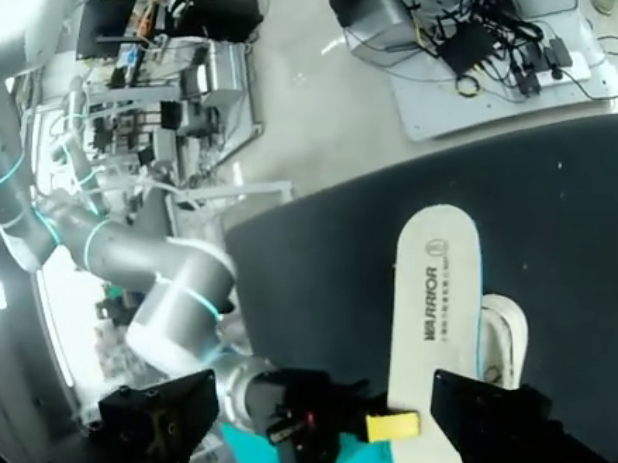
* **the spot at pixel <87, 182> depth (from camera):** 40.9 in
* **the spot at pixel <325, 27> depth (from camera):** 51.6 in
* **the spot at pixel <461, 379> depth (from camera):** 3.2 in
* **the spot at pixel <275, 107> depth (from camera):** 66.5 in
